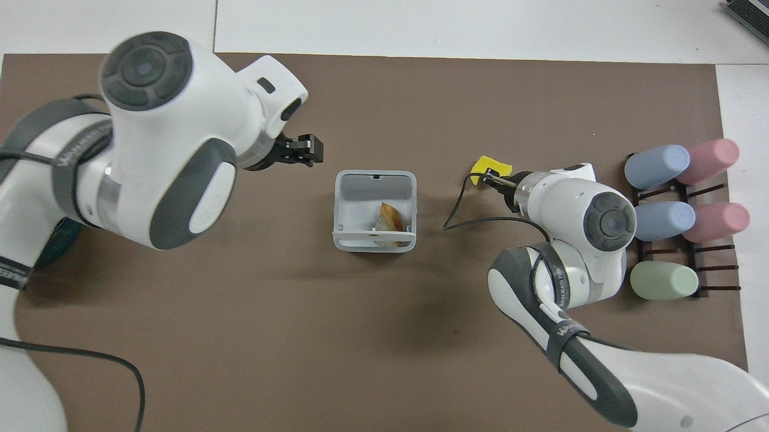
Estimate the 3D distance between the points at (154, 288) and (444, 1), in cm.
90.2
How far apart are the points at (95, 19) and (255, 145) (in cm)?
81.3
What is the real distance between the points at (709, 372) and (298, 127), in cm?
79.3
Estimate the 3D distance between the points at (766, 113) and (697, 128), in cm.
17.1
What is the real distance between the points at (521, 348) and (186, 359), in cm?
68.0
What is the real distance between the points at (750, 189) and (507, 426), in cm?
73.2
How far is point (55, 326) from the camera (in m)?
0.837
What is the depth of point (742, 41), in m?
0.945
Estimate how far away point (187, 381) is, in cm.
81.9
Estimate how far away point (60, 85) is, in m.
0.926
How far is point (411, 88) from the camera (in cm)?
92.5
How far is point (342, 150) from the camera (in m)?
0.896
